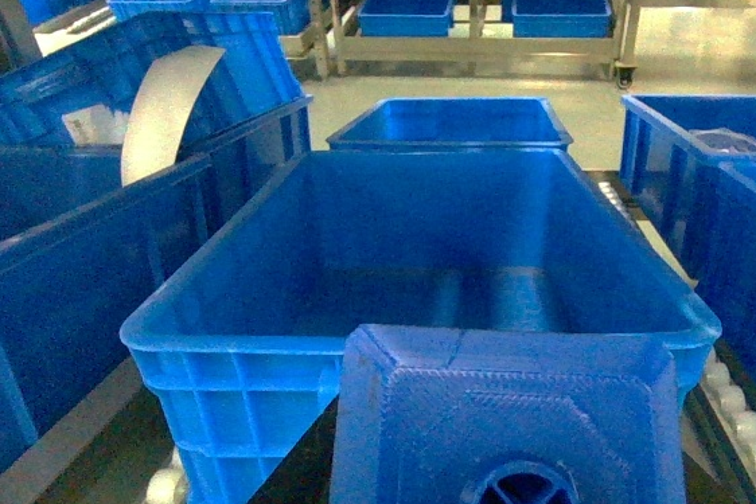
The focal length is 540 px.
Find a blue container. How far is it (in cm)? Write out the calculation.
Location: (545, 479)
Edge pixels: (334, 456), (679, 456)
Apparent size = 679 - 334 = 345 px
True size ≈ 4.1 cm
Depth = focal length * true size / apparent size = 540 * 4.1 / 345 = 6.4 cm
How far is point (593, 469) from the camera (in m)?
0.06
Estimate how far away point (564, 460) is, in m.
0.06
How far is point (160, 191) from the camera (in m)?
0.58
